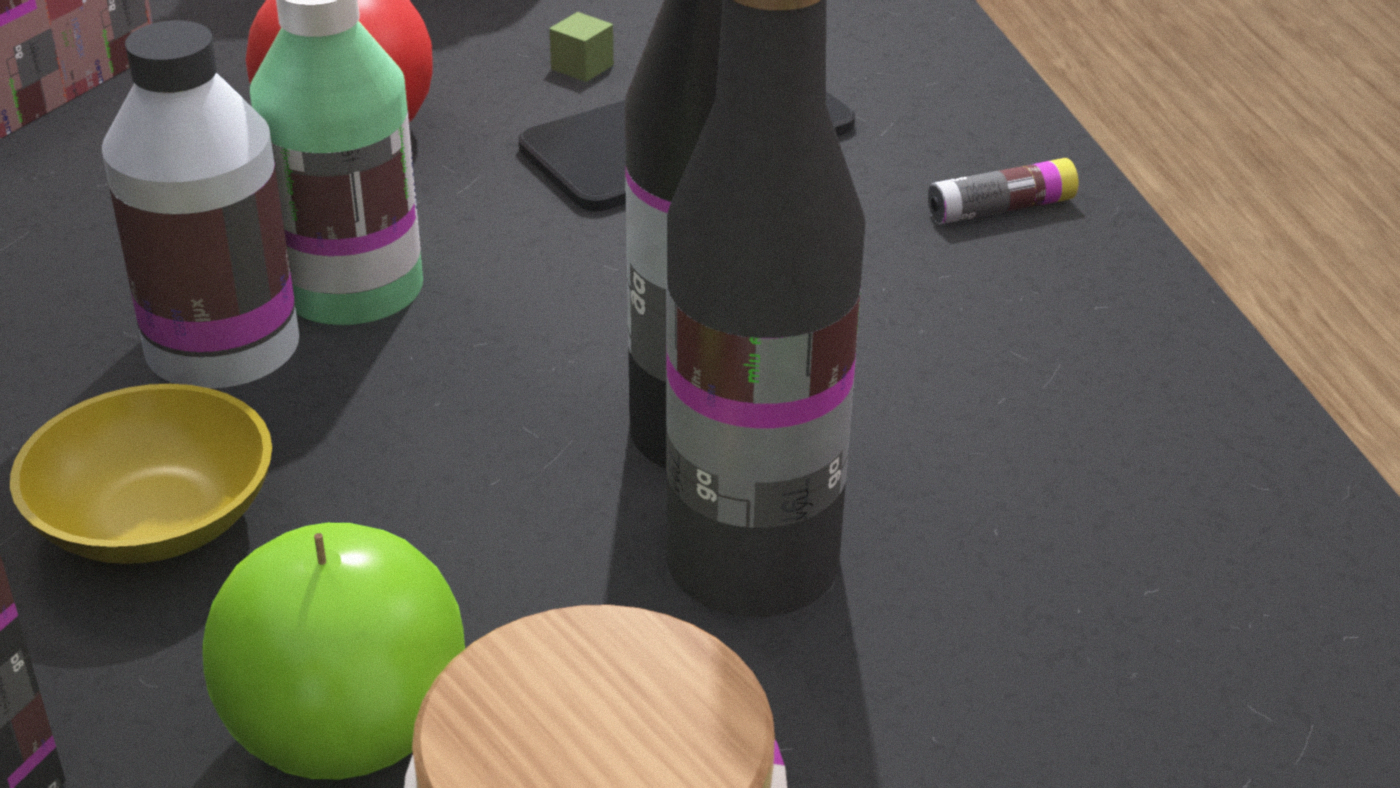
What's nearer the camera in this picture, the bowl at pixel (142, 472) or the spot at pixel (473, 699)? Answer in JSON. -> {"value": "spot at pixel (473, 699)"}
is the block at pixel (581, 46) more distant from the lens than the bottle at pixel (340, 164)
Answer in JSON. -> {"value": true}
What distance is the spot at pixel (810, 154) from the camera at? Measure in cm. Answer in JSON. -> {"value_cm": 54.1}
